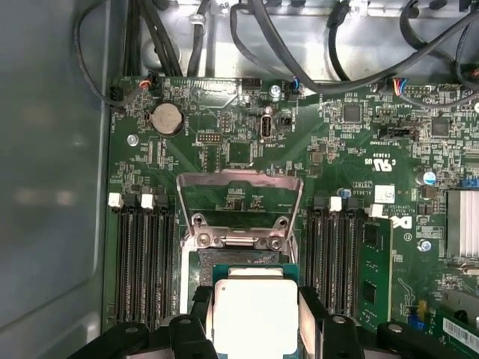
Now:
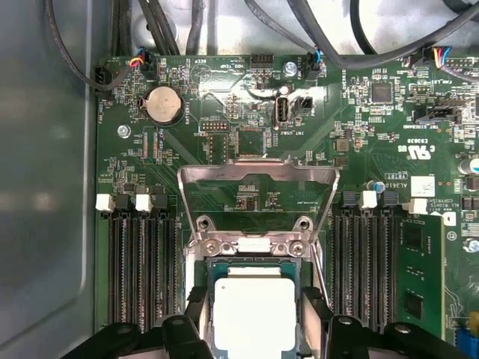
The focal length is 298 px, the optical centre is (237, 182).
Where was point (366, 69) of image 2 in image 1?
[339, 94]
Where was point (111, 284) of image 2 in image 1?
[118, 269]
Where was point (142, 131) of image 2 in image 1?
[148, 140]
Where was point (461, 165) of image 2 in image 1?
[417, 177]
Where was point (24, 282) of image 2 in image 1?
[52, 262]
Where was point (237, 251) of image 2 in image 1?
[225, 244]
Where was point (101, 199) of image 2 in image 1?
[112, 197]
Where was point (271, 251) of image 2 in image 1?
[254, 245]
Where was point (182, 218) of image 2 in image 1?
[179, 214]
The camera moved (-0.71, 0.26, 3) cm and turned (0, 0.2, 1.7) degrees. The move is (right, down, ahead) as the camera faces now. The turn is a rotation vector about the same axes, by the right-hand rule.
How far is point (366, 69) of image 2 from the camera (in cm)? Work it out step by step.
Same point in image 1: (339, 94)
Lens distortion: small
Corrected for the turn = (339, 94) rotated by (0, -0.2, -1.7) degrees = (335, 91)
Parallax in x = 335 - 366 = -31 px
Pixels from centre = 335 - 237 = 98 px
Depth = (focal length · move right - pixels from centre · move ahead) / parallax = (298 · (-0.71) - 98 · 3) / (-31) = (-211.58 - 294) / (-31) = -505.58 / (-31) = 16.3 cm
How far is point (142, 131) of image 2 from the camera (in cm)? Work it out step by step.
Same point in image 1: (148, 140)
Lens distortion: small
Corrected for the turn = (148, 140) rotated by (0, -0.2, -1.7) degrees = (146, 143)
Parallax in y = 143 - 131 = 12 px
Pixels from centre = 143 - 182 = -39 px
Depth = (focal length · move down - pixels from centre · move ahead) / parallax = (298 · 0.26 - (-39) · 3) / 12 = (77.48 - (-117)) / 12 = 194.48 / 12 = 16.2 cm
